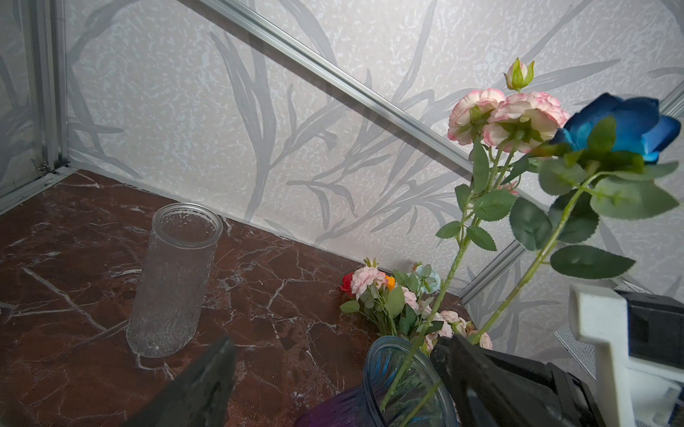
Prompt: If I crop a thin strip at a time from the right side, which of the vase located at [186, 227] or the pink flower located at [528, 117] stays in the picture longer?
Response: the vase

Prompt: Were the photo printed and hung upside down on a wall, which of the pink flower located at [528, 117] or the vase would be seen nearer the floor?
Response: the pink flower

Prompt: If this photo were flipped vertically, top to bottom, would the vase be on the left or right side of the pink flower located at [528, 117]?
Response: left

